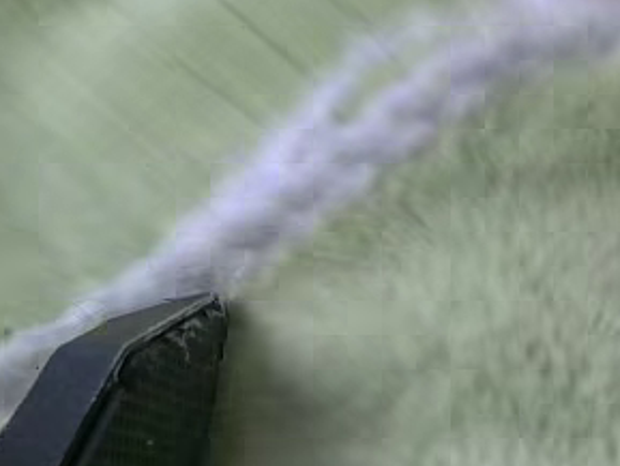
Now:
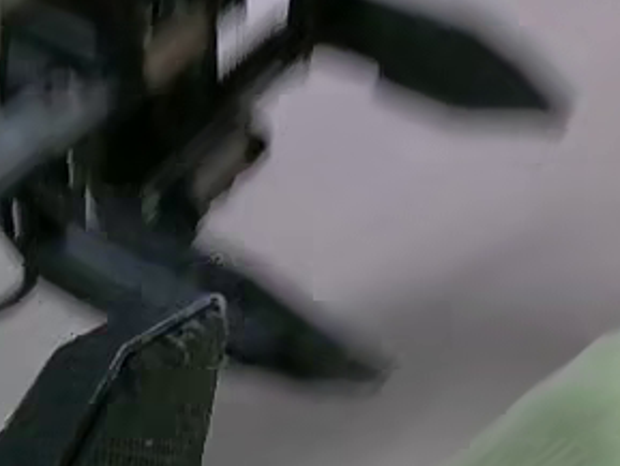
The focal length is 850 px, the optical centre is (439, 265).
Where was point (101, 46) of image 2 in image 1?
out of view
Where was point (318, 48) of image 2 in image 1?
out of view
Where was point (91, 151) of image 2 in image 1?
out of view
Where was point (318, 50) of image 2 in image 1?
out of view
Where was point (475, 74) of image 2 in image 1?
out of view
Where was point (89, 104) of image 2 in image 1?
out of view
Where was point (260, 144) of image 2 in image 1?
out of view
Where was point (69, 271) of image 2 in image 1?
out of view
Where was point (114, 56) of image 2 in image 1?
out of view
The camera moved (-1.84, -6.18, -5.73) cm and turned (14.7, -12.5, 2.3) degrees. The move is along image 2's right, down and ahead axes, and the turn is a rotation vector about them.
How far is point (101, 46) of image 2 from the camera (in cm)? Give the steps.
Same point in image 1: out of view, so can't triangulate
Depth ≈ 17.0 cm
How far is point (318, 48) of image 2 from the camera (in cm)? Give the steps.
Same point in image 1: out of view, so can't triangulate
Depth ≈ 21.0 cm
